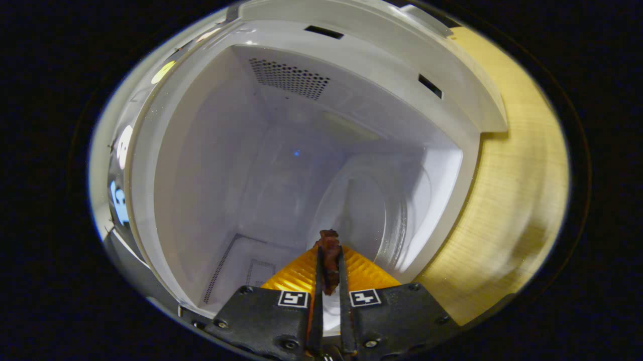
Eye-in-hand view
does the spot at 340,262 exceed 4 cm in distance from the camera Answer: Yes
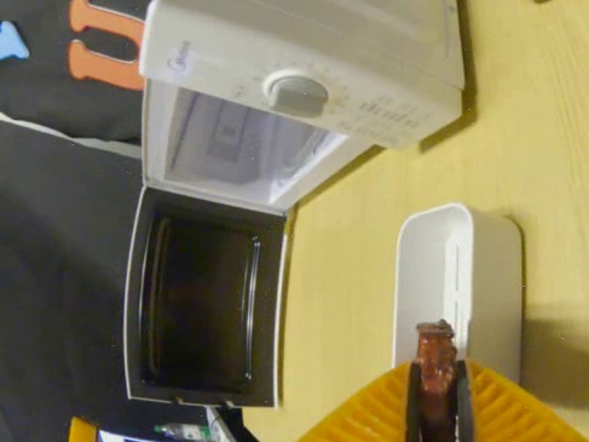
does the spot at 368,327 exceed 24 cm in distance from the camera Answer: Yes
